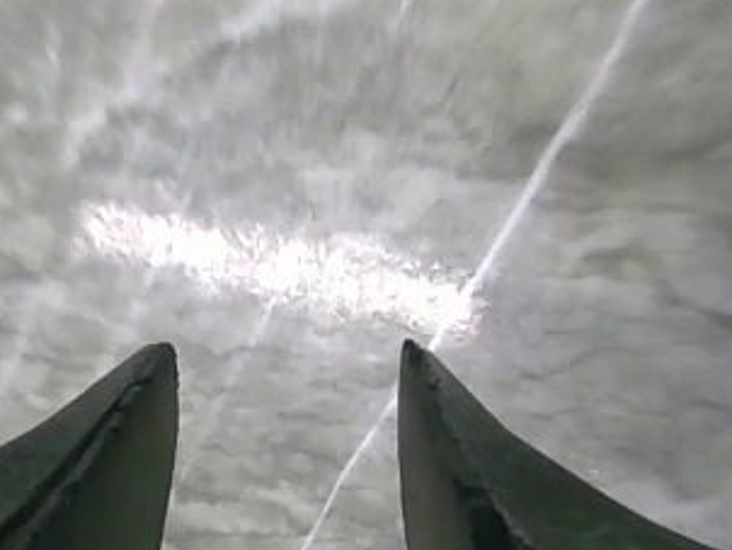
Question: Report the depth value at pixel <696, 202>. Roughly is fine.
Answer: 0.21 metres.

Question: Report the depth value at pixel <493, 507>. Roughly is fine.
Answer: 0.08 metres.

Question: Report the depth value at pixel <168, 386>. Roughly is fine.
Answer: 0.14 metres.

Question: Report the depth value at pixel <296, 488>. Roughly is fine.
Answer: 0.26 metres.

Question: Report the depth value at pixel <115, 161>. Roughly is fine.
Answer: 0.25 metres.

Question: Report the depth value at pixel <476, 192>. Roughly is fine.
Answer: 0.22 metres.

